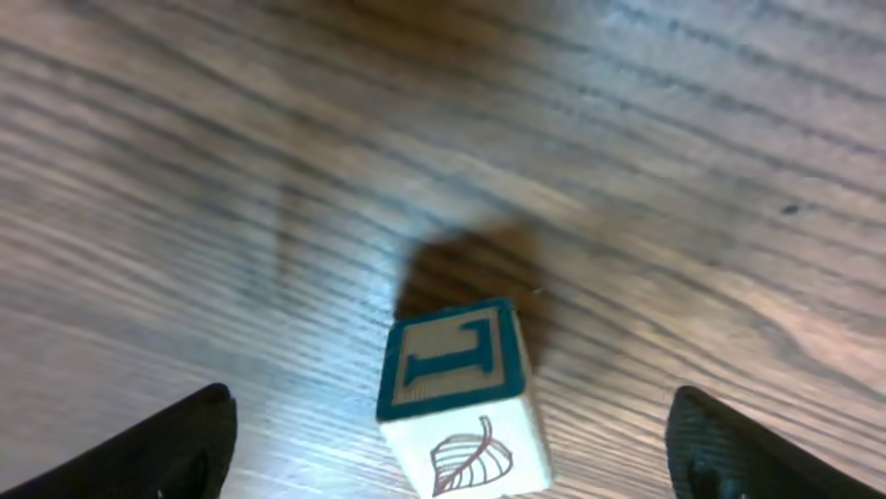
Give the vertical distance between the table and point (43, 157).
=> It's 0.000 meters up.
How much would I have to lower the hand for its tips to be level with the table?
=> I'd estimate 0.022 meters.
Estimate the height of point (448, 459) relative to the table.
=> It's 0.031 meters up.
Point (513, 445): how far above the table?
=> Its height is 0.031 meters.
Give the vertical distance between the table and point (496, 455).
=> It's 0.031 meters up.
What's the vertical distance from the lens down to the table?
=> It's 0.087 meters up.
